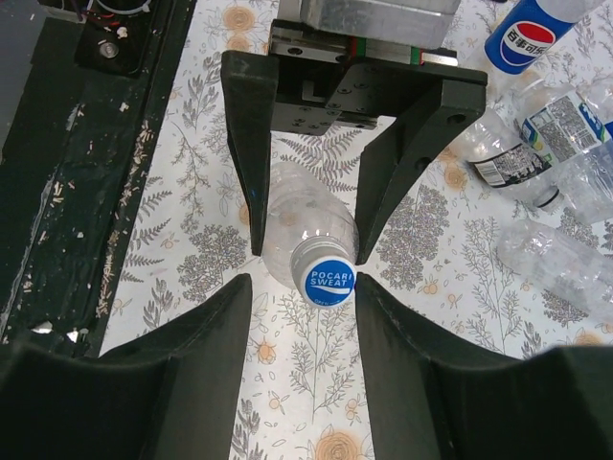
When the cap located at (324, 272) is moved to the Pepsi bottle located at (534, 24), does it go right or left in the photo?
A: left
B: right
B
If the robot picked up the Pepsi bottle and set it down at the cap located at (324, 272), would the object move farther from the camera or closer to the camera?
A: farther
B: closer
B
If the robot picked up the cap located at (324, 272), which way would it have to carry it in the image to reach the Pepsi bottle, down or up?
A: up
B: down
A
